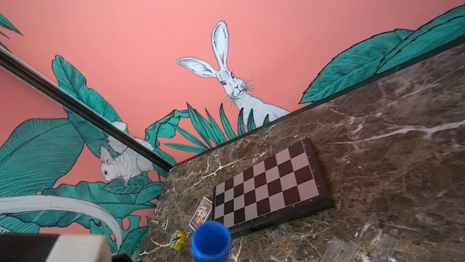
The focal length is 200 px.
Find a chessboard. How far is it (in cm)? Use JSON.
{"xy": [279, 191], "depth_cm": 41.6}
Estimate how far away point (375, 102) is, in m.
0.40
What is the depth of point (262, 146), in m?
0.57
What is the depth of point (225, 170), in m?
0.64
